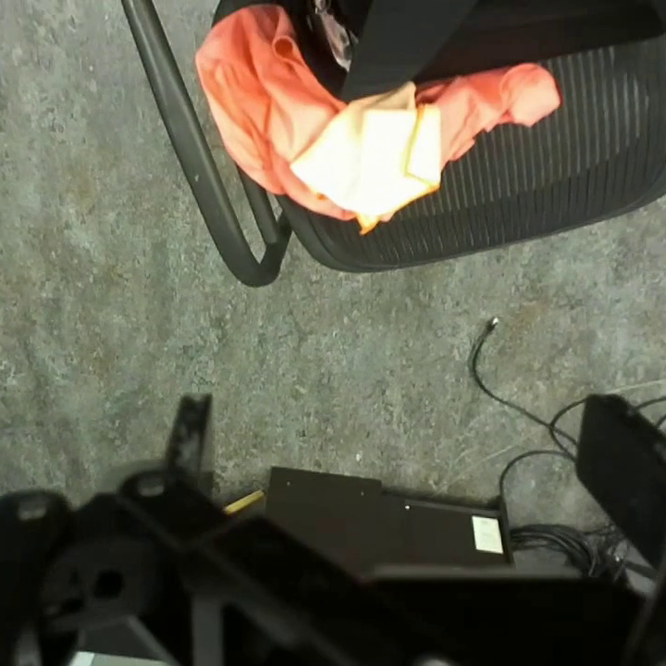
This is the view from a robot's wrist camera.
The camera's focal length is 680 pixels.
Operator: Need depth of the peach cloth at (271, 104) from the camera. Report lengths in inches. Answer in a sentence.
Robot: The camera sees the peach cloth at (271, 104) at a depth of 29.3 in.
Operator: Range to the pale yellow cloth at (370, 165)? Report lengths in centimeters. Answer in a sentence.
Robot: The pale yellow cloth at (370, 165) sits 71.0 cm from the camera.
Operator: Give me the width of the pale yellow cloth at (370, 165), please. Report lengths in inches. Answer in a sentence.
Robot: For the pale yellow cloth at (370, 165), the width is 5.5 in.
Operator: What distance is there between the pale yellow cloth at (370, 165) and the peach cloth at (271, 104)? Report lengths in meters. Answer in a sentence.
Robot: The 3D distance between the pale yellow cloth at (370, 165) and the peach cloth at (271, 104) comes to 0.132 m.
